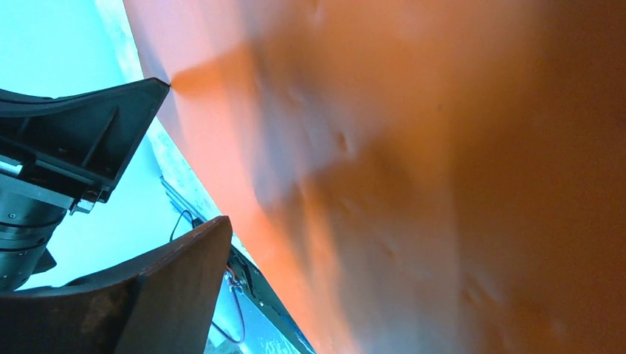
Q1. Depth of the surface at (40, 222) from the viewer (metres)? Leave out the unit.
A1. 0.23

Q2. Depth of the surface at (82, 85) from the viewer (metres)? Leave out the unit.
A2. 0.60

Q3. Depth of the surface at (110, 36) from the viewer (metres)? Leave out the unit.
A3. 0.58

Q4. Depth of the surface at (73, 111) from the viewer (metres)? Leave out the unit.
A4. 0.22

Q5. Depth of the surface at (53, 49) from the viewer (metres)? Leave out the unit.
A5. 0.56

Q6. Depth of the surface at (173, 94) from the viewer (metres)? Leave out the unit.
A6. 0.23

